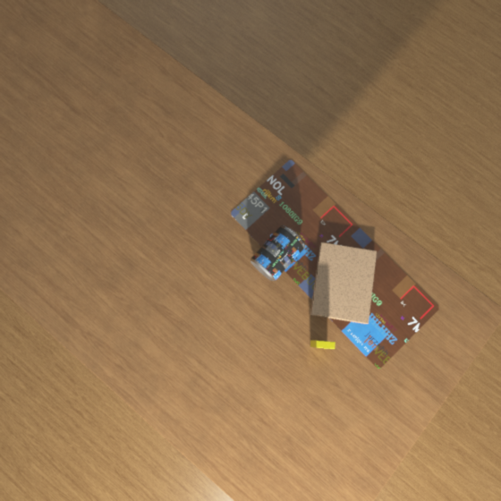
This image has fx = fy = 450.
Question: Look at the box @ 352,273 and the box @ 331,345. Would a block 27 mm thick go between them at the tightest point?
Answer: Yep

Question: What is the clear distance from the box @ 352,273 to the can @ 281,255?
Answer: ~38 mm

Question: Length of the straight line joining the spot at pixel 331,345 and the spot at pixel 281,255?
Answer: ~216 mm

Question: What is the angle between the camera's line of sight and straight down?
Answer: ~11 degrees

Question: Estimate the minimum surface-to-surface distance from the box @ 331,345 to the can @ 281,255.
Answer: ~153 mm

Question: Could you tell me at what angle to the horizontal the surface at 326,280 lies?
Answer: ~0 degrees

